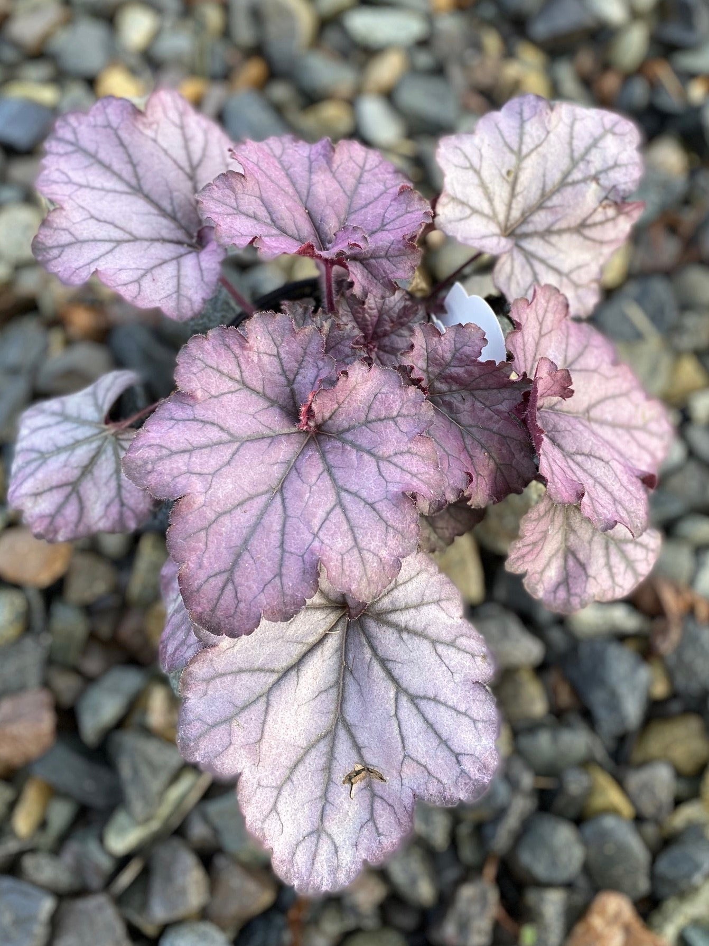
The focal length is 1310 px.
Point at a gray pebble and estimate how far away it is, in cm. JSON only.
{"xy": [610, 685], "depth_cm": 43.8}
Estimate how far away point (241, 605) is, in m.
0.285
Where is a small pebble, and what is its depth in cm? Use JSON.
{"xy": [616, 856], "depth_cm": 41.8}
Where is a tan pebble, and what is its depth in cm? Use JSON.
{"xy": [464, 567], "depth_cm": 42.8}
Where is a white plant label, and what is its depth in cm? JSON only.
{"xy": [475, 316], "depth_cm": 32.9}
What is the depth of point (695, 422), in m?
0.490
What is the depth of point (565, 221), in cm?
34.3
